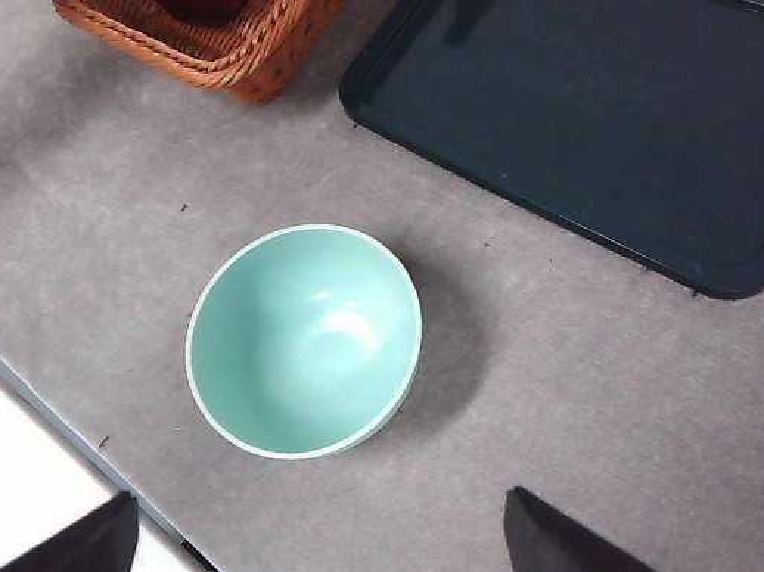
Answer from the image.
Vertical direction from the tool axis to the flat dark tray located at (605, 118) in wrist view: Up
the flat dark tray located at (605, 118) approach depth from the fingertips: 27.8 cm
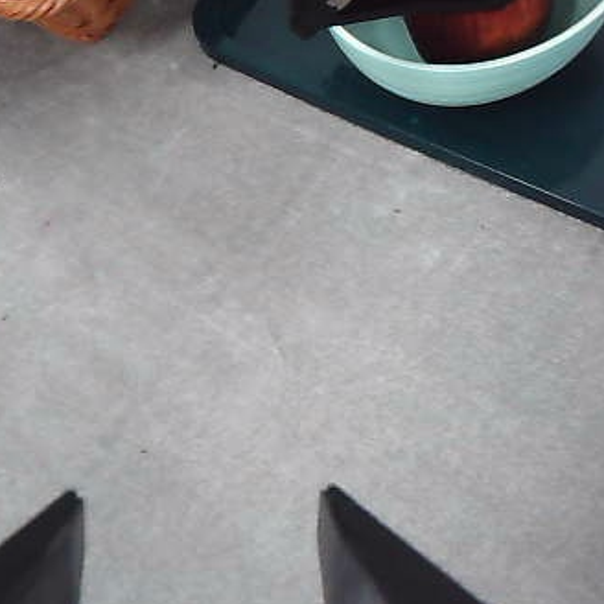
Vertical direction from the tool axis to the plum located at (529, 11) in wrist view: Up
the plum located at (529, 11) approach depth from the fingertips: 22.3 cm
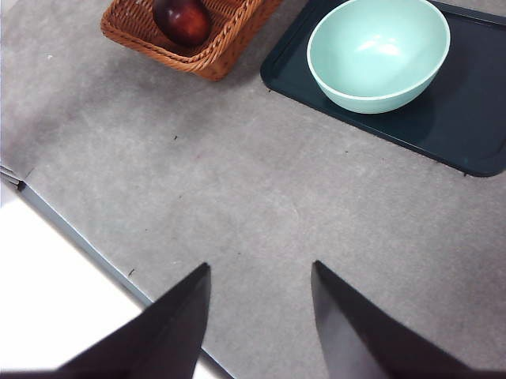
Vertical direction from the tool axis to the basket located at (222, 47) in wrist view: Up
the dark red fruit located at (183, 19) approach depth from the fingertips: 35.2 cm
